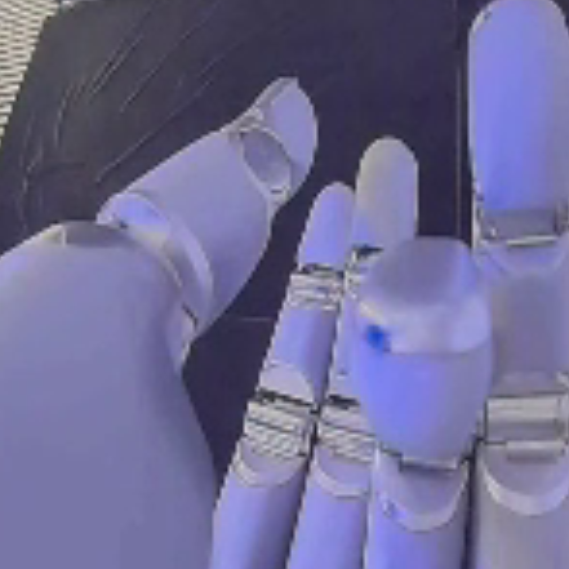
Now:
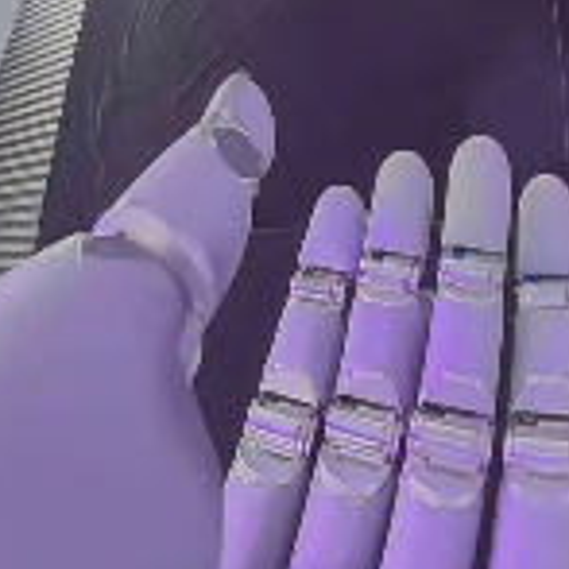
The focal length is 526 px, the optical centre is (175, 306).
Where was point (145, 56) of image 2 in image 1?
[75, 129]
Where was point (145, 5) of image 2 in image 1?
[81, 80]
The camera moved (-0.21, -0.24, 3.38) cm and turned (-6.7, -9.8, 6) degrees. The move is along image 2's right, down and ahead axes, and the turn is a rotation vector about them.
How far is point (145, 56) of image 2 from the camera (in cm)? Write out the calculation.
Same point in image 1: (75, 129)
Lens distortion: too large to triangulate
Depth by eye: about 116.2 cm
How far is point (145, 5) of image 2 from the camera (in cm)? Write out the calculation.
Same point in image 1: (81, 80)
Lens distortion: too large to triangulate
Depth by eye: about 122.9 cm
